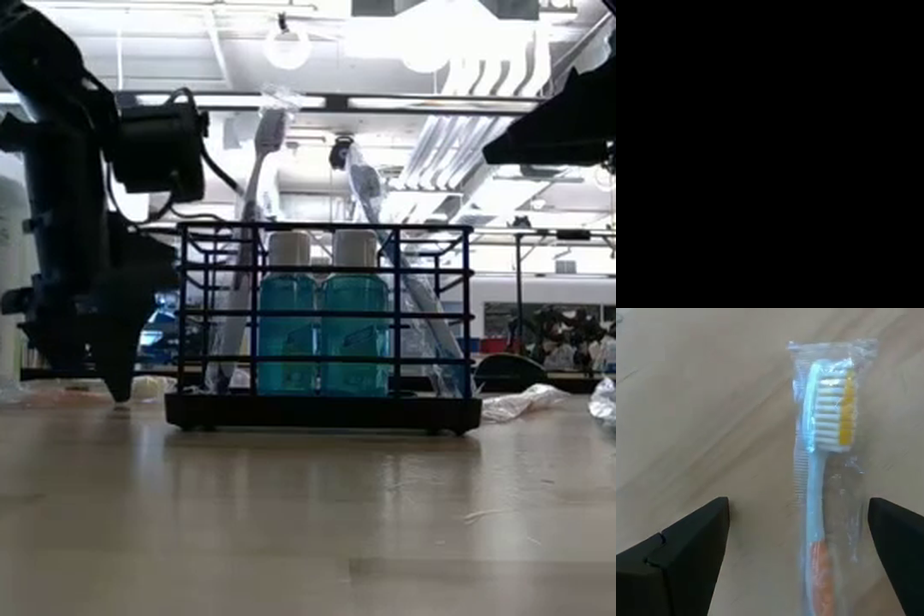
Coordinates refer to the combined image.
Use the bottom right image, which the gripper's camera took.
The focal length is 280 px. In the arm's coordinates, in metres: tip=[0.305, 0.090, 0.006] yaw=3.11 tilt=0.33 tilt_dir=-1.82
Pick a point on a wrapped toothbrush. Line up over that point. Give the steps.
Wrapped toothbrush: at (822, 454)
Spot straight below the gripper: (798, 511)
Gap right in the picture ≈ 0.009 m
Gap up in the picture ≈ 0.023 m
Picture right, in the arm's axes = (cos(yaw), sin(yaw)) = (cos(3.11), sin(3.11)) = (-1.000, 0.032)
Picture up, in the arm's axes = (-sin(yaw), cos(yaw)) = (-0.032, -1.000)
Move = gap right × picture right + gap up × picture up = 0.009 × (-1.000, 0.032) + 0.023 × (-0.032, -1.000) = (-0.010, -0.023) m
Goal = tip + move = (0.305, 0.090) + (-0.010, -0.023) = (0.295, 0.067) m
Distance to move = √((-0.010)² + (-0.023)²) = 0.025 m
Lined up to begin with (within 0.02 m)? 0.025 ≥ 0.02, so no
